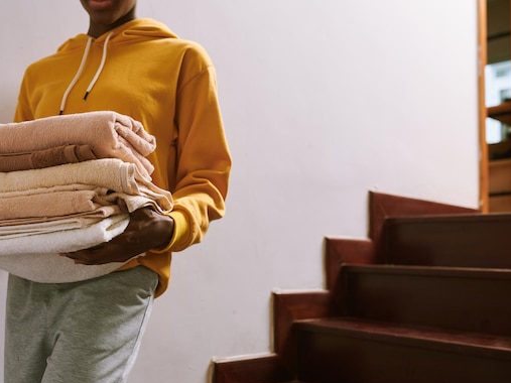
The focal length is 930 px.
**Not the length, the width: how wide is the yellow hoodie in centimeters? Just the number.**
52

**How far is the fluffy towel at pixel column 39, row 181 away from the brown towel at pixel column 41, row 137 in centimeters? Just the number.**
9

